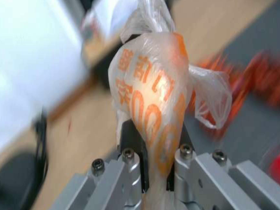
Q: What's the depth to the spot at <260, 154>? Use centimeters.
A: I'd estimate 21.9 centimeters.
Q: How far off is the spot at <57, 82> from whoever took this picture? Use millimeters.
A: It's 382 millimeters away.
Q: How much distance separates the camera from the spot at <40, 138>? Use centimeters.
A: About 40.4 centimeters.
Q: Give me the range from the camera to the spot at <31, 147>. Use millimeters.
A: Roughly 411 millimeters.
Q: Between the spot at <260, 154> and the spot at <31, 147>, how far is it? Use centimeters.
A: Somewhere around 49.4 centimeters.
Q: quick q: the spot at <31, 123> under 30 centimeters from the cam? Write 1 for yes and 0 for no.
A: 0
